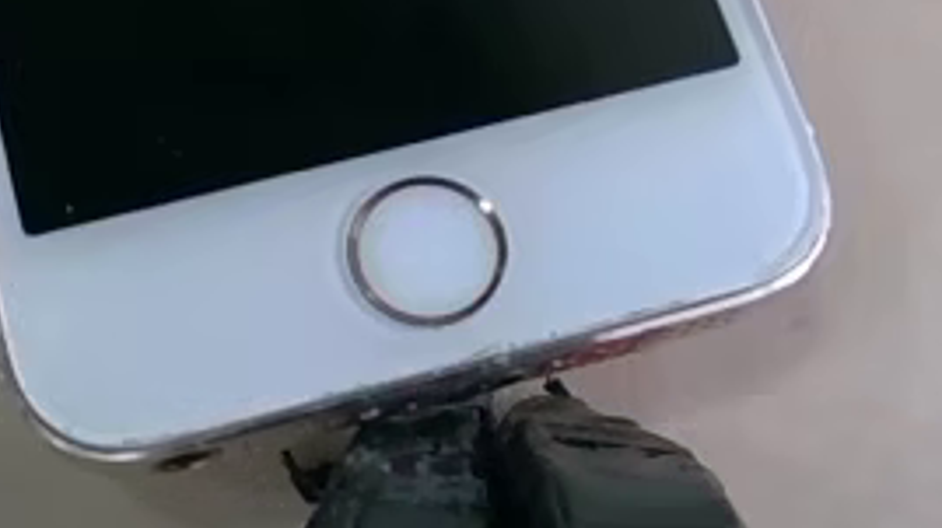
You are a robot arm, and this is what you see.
- The round home button seen at <428, 246> — how wide is it in reality?
- 11 mm
- How much distance separates the camera from the round home button seen at <428, 246>?
- 95 mm
